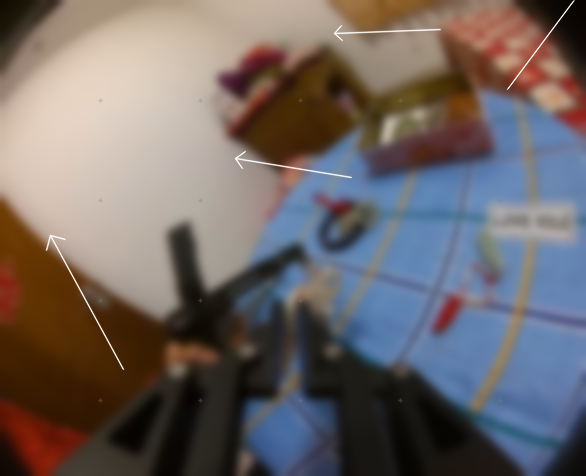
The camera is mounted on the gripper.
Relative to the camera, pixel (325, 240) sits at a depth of 0.303 m.
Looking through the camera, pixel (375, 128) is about 0.325 m away.
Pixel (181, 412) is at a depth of 0.047 m.
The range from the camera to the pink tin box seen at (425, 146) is 0.210 m.
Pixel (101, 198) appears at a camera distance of 0.856 m.
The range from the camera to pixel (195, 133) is 1.202 m.
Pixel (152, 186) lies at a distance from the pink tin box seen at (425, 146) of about 1.241 m.
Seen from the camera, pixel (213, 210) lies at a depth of 1.257 m.
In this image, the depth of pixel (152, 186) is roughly 1.038 m.
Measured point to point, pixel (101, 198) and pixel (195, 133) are 0.701 m apart.
